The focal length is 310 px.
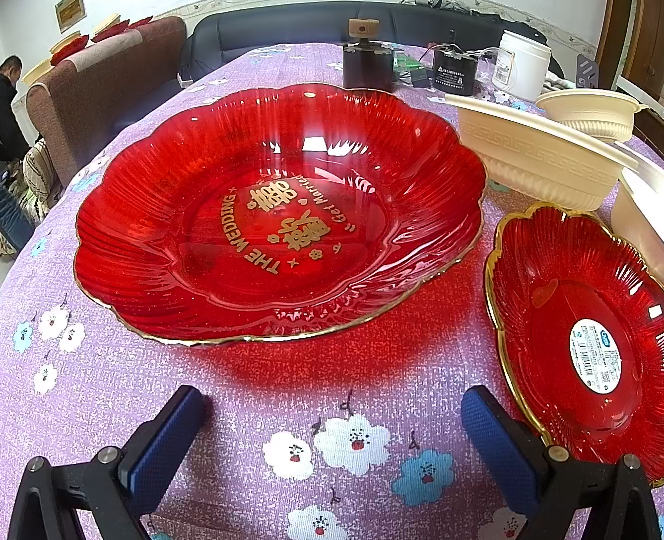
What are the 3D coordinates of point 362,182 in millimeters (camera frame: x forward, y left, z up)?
(186, -19, 55)

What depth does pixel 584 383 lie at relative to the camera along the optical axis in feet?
0.34

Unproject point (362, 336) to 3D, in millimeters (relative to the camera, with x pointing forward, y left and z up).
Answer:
(125, -13, -28)

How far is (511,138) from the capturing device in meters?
0.13

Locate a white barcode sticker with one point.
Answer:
(595, 356)

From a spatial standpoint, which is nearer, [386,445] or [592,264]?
[386,445]

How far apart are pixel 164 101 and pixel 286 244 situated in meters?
1.33

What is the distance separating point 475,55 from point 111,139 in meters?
1.35

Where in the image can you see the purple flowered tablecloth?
(345,386)

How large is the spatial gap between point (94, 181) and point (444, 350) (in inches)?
11.71

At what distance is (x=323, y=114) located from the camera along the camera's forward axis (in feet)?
0.63

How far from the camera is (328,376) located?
0.11 meters

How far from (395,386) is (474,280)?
0.07 meters

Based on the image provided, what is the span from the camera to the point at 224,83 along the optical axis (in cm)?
35.0

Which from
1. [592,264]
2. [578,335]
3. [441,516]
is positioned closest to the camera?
[441,516]

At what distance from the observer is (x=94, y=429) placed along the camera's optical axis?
3.62 inches

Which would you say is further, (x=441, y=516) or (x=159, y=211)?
(x=159, y=211)

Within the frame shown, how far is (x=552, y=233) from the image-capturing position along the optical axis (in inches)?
5.66

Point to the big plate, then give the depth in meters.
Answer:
(280, 212), 0.172 meters

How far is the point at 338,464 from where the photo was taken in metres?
0.09
